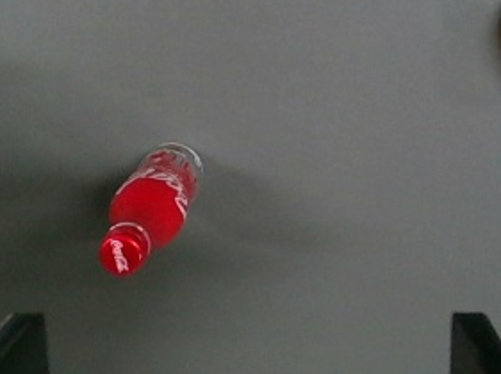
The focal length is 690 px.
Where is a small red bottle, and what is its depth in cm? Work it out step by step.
Location: (152, 202)
Endpoints: (122, 187), (177, 232)
Span in the image = sqrt((177 - 122)^2 + (232 - 187)^2) = 71 px
Physical span ≈ 5.0 cm
Distance from the camera = focal length * physical span / span in the image = 690 * 5.0 / 71 = 48.6 cm
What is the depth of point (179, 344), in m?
0.629
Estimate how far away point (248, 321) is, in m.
0.625
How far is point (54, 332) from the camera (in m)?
0.627
